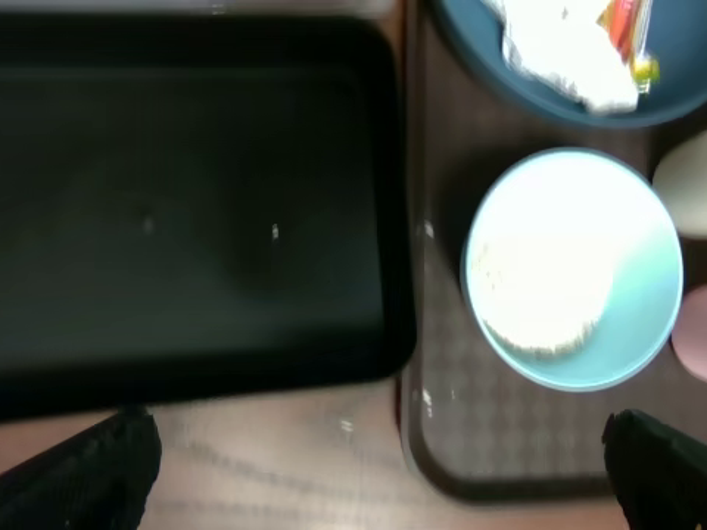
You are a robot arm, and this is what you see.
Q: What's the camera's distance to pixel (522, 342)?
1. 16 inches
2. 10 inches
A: 2. 10 inches
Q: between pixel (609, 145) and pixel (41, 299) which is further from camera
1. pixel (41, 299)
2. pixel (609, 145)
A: 2. pixel (609, 145)
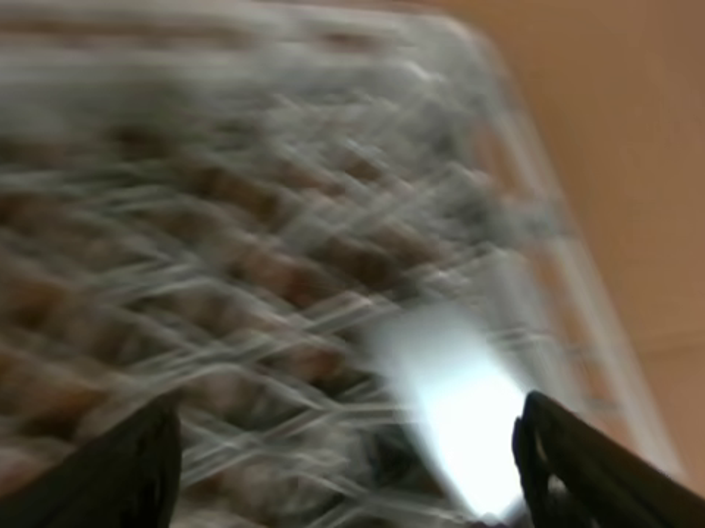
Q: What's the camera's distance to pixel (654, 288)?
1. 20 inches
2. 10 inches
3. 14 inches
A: 3. 14 inches
